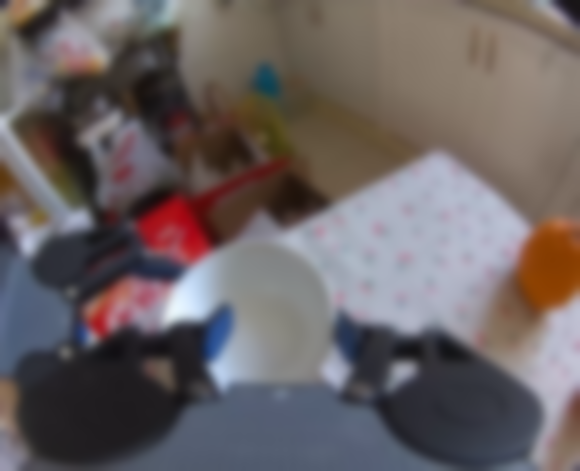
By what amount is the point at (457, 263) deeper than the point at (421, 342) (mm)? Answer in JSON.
{"value_mm": 143}
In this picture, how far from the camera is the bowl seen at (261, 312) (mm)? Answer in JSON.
{"value_mm": 163}
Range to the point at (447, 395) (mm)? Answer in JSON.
{"value_mm": 48}
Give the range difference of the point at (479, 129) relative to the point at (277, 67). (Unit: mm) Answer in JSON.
{"value_mm": -765}
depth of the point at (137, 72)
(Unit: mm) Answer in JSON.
{"value_mm": 1039}
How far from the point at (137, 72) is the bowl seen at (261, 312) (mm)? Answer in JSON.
{"value_mm": 1498}
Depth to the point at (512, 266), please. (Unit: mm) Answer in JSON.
{"value_mm": 208}
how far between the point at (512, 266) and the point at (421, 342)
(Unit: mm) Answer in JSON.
{"value_mm": 233}
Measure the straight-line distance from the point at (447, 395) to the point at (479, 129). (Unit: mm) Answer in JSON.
{"value_mm": 979}
